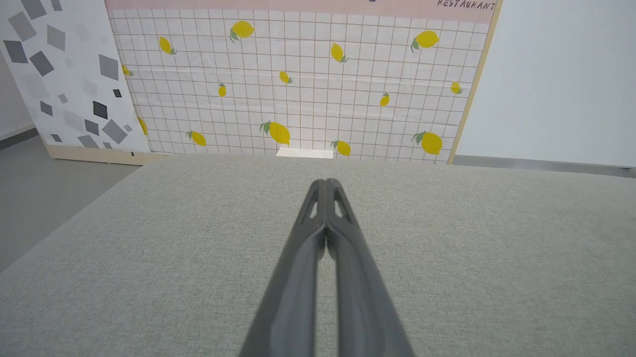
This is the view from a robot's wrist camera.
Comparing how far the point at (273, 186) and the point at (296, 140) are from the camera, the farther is the point at (296, 140).
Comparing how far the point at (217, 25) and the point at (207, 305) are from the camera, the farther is the point at (217, 25).
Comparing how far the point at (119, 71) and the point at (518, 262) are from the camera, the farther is the point at (119, 71).
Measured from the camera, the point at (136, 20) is 78.0 cm away.
